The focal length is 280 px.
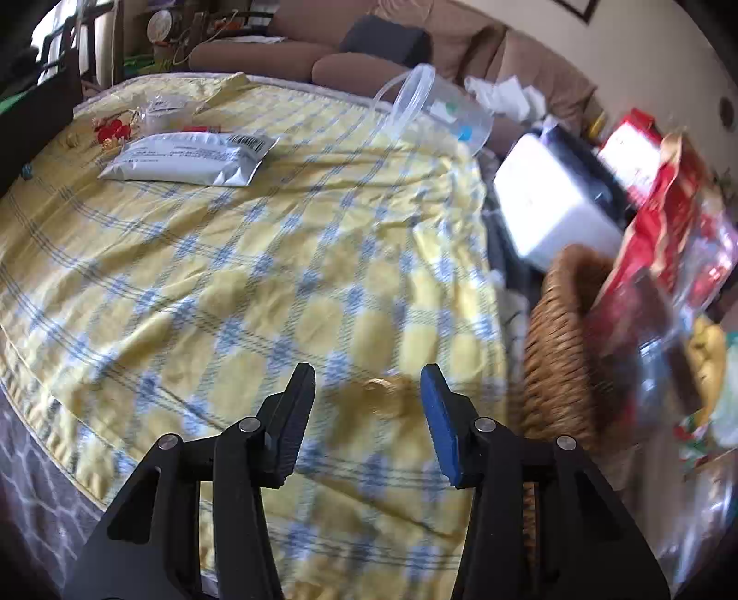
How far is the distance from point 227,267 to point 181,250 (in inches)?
1.54

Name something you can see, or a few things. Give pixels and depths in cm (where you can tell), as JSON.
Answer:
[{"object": "clear plastic tub", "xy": [438, 106]}, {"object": "wicker basket", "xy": [554, 351], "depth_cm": 14.0}, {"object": "gold-wrapped sweet", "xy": [383, 393], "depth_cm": 14.7}, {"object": "white box", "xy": [549, 203], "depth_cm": 22.3}, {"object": "cloth", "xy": [231, 277], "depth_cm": 16.1}, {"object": "silver pouch", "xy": [189, 159], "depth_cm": 19.0}]

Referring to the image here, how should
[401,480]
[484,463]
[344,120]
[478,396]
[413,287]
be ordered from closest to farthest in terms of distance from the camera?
[484,463] → [401,480] → [478,396] → [413,287] → [344,120]

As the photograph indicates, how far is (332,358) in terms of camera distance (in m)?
0.15

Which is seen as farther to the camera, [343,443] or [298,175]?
[298,175]

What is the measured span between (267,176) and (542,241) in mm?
264

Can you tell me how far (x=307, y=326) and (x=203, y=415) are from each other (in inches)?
2.97

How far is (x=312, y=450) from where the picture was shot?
0.12 m

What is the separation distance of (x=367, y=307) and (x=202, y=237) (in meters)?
0.12

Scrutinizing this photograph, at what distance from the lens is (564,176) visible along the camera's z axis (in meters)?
0.21

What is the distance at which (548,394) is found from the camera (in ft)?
0.43

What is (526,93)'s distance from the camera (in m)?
0.87

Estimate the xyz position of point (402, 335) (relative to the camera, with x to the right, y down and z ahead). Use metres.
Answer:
(0.022, 0.023, 0.173)

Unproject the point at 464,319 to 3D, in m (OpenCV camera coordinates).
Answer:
(0.069, 0.016, 0.193)

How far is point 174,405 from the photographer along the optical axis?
10.8 centimetres

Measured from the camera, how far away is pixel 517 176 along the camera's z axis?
0.29 m

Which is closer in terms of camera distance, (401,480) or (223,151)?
(401,480)

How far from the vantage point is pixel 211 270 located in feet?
0.52
